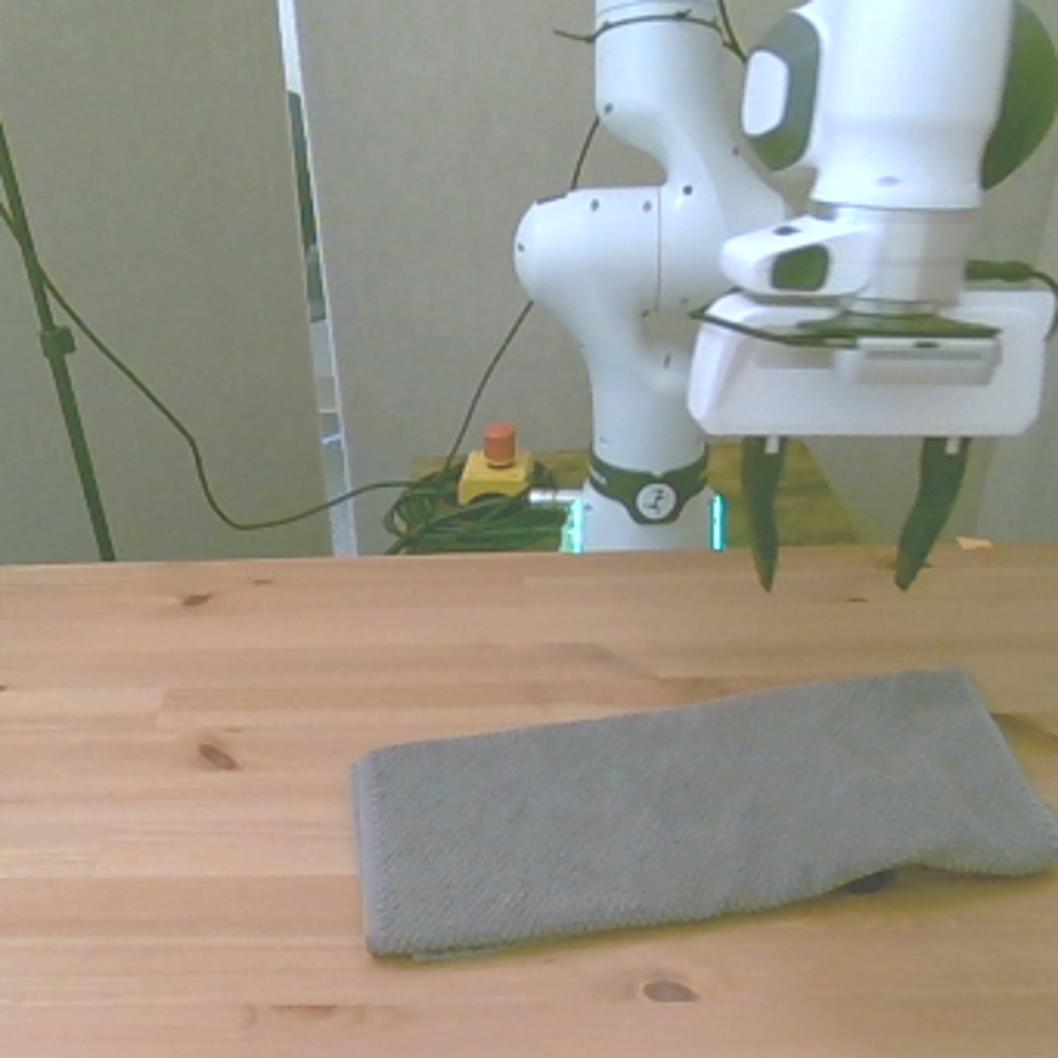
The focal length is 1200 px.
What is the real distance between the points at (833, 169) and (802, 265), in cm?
6.0
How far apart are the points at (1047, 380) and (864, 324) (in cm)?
11.8
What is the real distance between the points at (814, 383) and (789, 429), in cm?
2.9
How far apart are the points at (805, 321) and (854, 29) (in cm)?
14.2
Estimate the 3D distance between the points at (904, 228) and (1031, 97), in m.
0.148
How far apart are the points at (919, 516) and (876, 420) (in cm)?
7.3
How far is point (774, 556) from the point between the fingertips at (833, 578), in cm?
4.9
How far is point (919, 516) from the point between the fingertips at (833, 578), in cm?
6.2
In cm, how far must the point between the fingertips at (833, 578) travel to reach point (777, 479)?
8.4
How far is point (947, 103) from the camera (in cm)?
58.4
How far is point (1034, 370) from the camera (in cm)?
67.3
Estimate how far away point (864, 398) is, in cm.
67.3
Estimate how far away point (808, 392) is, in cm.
66.9
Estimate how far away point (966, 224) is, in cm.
61.3
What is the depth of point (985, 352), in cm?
66.9
